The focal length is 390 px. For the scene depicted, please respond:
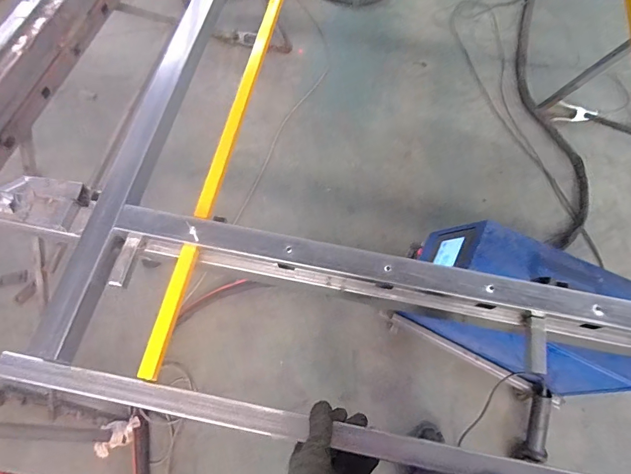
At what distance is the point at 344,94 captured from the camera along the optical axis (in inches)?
65.79

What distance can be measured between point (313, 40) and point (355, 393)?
150.0 centimetres

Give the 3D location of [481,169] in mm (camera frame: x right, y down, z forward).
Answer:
(695, -281, 1622)

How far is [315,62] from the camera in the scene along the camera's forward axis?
1.73 m

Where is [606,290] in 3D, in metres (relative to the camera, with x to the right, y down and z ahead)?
(0.715, 0.131, 0.949)

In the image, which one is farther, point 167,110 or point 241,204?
point 241,204

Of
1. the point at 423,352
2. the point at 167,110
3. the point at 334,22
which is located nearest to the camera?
the point at 167,110

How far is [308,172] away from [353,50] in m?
0.69

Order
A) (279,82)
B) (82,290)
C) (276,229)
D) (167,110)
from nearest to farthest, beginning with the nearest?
(82,290) → (167,110) → (276,229) → (279,82)

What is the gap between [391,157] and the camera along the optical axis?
1546 millimetres

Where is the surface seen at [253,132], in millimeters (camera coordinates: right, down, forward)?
(-246, -410, 1523)

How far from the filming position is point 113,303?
49.16 inches

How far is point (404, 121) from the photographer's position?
5.528 ft

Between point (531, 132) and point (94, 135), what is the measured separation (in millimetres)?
1872

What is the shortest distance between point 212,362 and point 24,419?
58.2 centimetres

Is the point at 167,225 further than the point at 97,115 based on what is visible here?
No

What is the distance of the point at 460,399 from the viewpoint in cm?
122.3

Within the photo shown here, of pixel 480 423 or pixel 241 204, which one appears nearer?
pixel 480 423

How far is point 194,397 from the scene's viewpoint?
0.48 m

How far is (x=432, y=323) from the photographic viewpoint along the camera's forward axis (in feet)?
4.10

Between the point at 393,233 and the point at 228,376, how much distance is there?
0.74 meters

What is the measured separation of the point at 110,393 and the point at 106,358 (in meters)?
0.87

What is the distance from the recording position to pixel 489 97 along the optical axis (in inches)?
66.82
